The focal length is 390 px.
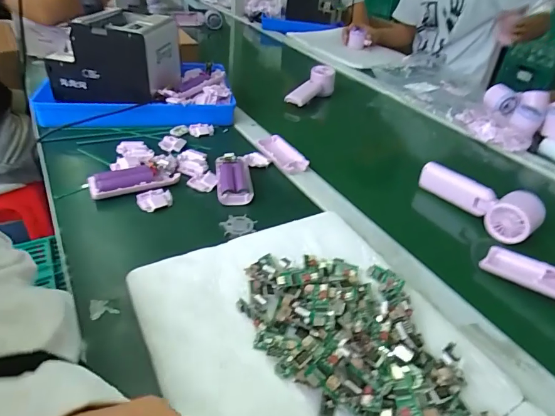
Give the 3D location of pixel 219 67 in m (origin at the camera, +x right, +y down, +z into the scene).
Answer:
(-0.113, -0.278, 0.756)

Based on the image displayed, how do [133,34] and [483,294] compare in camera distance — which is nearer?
[483,294]

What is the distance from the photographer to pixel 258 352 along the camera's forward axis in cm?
32.6

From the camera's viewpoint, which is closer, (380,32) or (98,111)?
(98,111)

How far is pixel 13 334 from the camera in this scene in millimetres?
258

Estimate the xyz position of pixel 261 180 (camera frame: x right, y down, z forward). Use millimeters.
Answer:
(-22, -42, 569)

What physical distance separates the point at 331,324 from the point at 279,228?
0.144m

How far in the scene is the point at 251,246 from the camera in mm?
427

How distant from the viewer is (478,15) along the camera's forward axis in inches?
43.47

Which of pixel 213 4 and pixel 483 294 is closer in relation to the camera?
pixel 483 294

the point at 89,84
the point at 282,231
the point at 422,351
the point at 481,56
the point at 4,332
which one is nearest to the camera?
the point at 4,332

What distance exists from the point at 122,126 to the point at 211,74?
0.186m

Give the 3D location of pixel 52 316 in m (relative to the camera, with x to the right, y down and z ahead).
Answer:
(-0.149, 0.072, 0.273)

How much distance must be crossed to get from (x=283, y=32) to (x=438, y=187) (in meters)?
1.016

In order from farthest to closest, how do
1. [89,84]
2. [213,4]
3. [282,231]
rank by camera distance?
1. [213,4]
2. [89,84]
3. [282,231]

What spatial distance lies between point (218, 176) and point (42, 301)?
11.58 inches

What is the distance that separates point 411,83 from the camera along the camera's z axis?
3.217 ft

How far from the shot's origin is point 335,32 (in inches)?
50.73

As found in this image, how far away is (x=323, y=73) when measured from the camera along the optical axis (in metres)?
0.840

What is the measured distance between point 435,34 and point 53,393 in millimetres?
1428

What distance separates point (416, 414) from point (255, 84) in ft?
5.208

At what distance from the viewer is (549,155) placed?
0.707m

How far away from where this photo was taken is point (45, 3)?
2.277 feet
